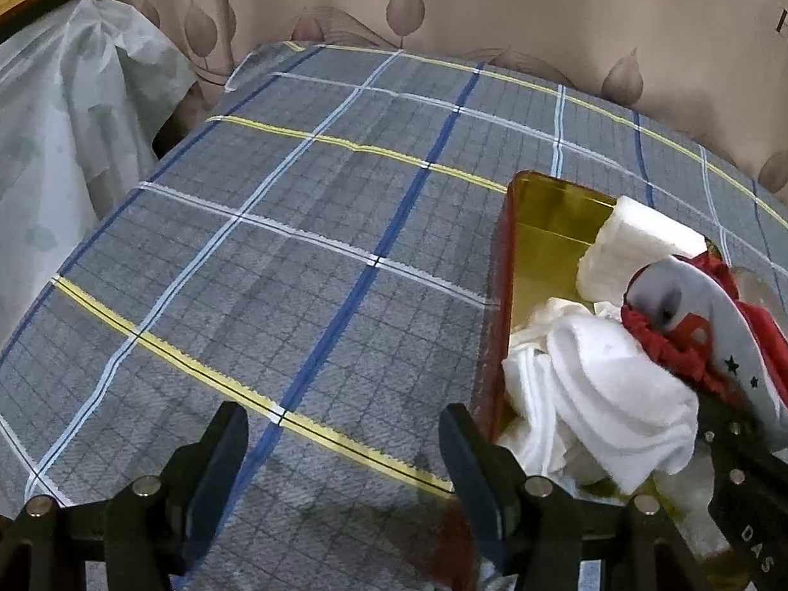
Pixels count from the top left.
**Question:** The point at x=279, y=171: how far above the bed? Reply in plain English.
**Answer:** Its height is 0.0 centimeters.

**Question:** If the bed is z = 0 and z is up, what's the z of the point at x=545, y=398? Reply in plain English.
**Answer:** It's 6.0 centimeters up.

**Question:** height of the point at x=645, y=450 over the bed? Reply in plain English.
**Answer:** Its height is 7.2 centimeters.

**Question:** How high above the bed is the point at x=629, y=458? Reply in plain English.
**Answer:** Its height is 6.8 centimeters.

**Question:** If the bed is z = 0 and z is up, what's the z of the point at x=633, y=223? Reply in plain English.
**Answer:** Its height is 6.6 centimeters.

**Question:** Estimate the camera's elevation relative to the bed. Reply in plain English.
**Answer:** It's 18.6 centimeters up.

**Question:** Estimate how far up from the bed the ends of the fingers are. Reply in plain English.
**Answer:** I'd estimate 5.8 centimeters.

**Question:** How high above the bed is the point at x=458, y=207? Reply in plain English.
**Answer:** It's 0.0 centimeters up.

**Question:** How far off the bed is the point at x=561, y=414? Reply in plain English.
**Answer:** It's 5.9 centimeters up.

